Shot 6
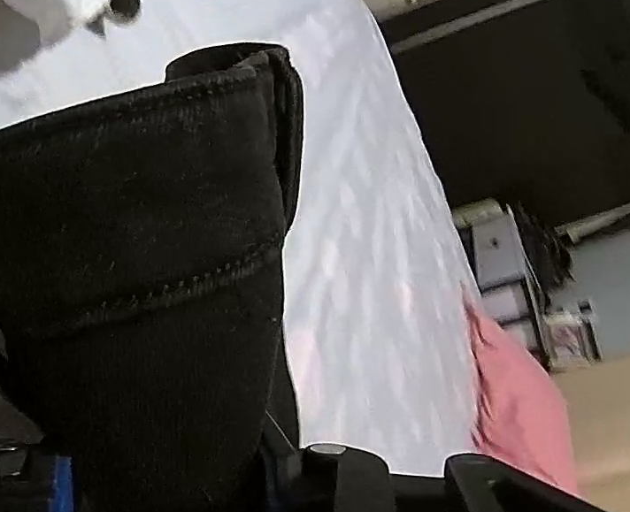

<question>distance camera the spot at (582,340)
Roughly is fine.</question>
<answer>2.0 m</answer>
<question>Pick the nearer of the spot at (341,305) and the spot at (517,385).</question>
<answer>the spot at (341,305)</answer>
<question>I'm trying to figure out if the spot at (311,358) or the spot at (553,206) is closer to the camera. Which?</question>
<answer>the spot at (311,358)</answer>
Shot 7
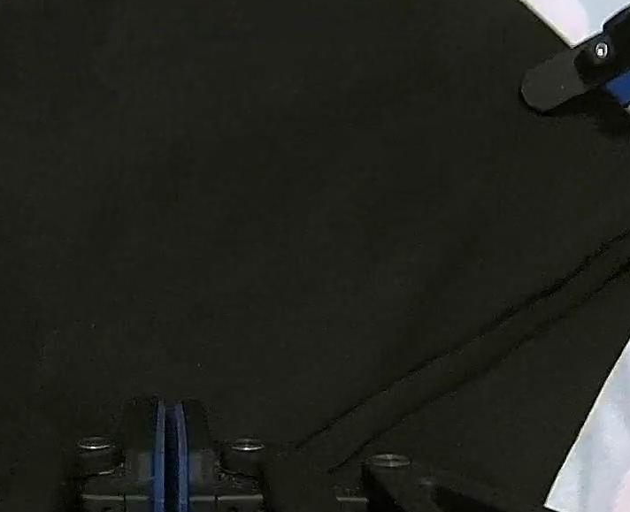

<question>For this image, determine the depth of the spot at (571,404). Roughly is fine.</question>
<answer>0.2 m</answer>
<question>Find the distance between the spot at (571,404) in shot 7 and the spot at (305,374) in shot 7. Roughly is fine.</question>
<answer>0.1 m</answer>
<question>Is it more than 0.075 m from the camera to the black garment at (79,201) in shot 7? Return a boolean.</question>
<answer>true</answer>
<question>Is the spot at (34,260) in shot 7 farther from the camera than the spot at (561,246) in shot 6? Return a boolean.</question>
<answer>false</answer>
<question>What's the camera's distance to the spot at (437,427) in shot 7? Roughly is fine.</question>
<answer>0.2 m</answer>
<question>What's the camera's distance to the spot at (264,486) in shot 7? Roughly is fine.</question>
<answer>0.1 m</answer>
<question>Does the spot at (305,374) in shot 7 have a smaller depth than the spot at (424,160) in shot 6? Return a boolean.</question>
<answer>true</answer>
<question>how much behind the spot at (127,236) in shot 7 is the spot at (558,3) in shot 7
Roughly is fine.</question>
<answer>0.2 m</answer>
